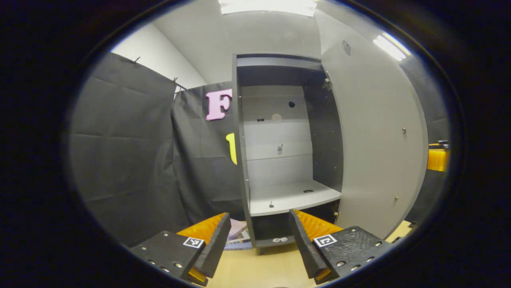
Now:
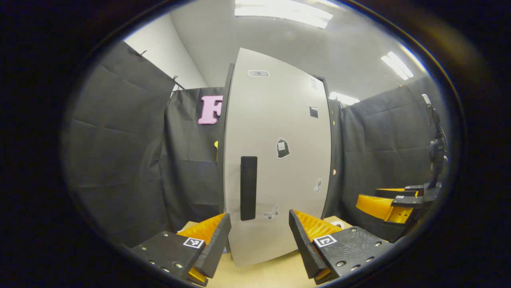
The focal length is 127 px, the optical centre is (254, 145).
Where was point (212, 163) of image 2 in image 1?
[226, 157]
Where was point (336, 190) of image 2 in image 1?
hidden
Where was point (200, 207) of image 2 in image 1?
[219, 204]
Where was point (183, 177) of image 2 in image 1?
[198, 175]
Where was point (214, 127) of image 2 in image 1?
[224, 121]
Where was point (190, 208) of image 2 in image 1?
[209, 206]
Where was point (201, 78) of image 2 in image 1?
[200, 76]
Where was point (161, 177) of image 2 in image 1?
[176, 178]
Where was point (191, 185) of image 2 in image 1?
[208, 182]
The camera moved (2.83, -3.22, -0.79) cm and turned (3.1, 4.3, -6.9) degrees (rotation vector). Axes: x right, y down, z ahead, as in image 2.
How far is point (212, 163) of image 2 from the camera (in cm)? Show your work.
Same point in image 1: (226, 157)
Lens distortion: small
Without the rotation = (226, 157) rotated by (-3.1, -4.3, 6.9) degrees = (214, 160)
Parallax in y = 160 - 163 = -3 px, too small to triangulate
Estimated depth ~ 102.6 cm
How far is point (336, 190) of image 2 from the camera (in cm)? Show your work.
Same point in image 1: hidden, so can't triangulate
Estimated depth ~ 108.2 cm
